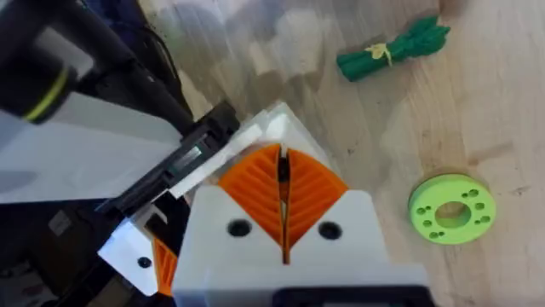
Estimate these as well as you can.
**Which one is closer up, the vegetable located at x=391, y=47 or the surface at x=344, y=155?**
The nearer one is the vegetable located at x=391, y=47.

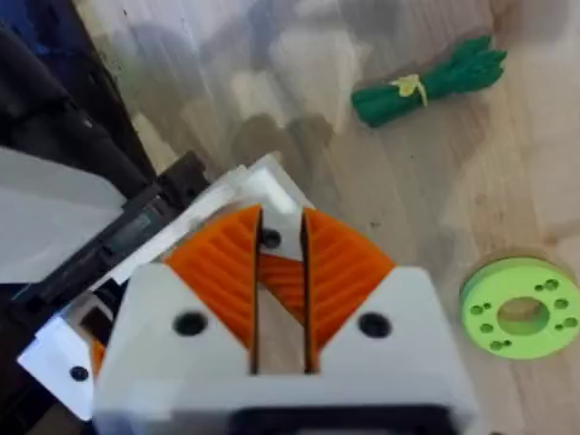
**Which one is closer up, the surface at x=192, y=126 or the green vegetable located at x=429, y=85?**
The nearer one is the green vegetable located at x=429, y=85.

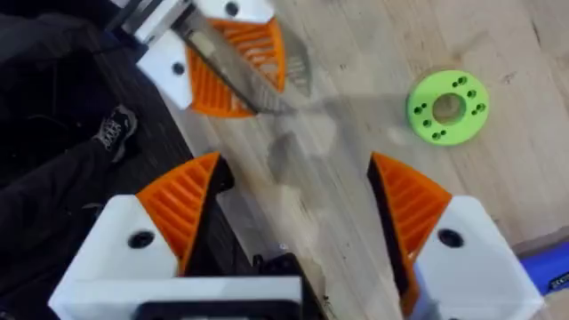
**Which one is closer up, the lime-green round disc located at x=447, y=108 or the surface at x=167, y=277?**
The nearer one is the surface at x=167, y=277.

